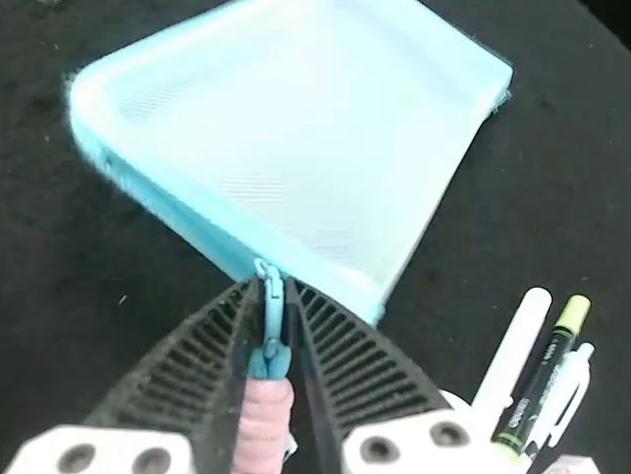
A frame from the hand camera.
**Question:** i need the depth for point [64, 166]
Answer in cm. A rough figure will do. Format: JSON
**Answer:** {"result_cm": 19}

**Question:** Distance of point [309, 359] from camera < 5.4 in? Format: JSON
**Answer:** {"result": true}

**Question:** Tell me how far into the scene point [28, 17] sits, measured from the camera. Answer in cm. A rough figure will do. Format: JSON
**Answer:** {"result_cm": 21}

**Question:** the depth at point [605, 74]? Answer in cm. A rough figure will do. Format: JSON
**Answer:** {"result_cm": 34}

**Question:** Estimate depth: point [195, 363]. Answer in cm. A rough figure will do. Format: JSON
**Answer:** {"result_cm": 9}

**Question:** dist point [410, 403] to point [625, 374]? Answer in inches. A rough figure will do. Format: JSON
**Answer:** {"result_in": 9}

